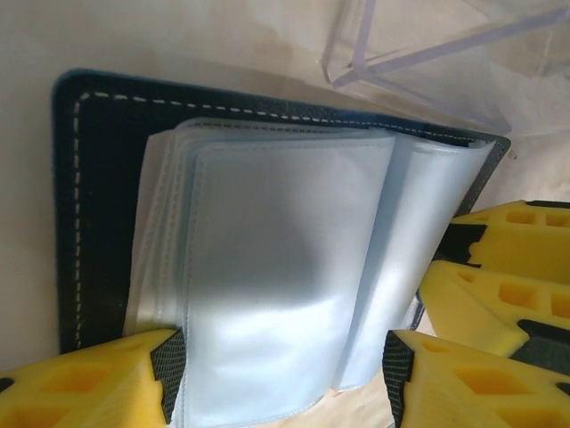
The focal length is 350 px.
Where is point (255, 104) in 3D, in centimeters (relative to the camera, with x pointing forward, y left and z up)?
(7.7, 0.5, 2.5)

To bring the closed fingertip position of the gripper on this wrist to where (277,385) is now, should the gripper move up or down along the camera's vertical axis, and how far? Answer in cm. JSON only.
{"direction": "down", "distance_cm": 1.9}

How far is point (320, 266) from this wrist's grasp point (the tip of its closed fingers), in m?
0.023

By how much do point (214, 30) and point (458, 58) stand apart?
0.086 metres

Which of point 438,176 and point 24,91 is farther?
point 438,176

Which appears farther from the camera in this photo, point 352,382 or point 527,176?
point 527,176

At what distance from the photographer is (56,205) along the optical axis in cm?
6.4

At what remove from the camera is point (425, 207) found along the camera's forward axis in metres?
0.110

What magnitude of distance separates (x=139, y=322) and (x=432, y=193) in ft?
0.296

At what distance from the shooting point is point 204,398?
9.7cm

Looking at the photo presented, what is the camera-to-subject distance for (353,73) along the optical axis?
9.1 centimetres

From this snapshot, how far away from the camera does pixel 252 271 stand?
85 mm

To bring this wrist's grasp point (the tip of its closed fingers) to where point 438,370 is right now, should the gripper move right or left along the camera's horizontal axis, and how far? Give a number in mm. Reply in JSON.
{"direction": "right", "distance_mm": 30}

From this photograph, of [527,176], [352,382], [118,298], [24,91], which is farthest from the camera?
[527,176]

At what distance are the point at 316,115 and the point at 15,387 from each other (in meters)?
0.083

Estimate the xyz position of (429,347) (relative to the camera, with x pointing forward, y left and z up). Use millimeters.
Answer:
(79, -34, -30)

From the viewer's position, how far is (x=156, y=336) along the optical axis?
0.267 feet

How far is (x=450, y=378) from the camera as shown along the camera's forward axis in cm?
6.5

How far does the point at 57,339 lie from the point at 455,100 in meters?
0.139

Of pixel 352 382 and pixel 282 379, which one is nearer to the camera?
pixel 282 379

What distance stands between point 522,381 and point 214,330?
0.066 m

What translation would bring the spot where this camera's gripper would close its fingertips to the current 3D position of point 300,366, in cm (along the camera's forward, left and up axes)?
(1.8, -0.6, -1.3)

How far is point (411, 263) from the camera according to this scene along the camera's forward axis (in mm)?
121

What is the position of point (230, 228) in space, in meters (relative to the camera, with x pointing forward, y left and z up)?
(0.077, 0.011, -0.003)

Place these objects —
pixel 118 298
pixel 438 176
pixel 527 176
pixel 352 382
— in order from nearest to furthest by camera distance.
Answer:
1. pixel 118 298
2. pixel 438 176
3. pixel 352 382
4. pixel 527 176

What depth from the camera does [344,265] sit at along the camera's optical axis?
0.102 metres

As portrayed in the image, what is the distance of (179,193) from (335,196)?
39mm
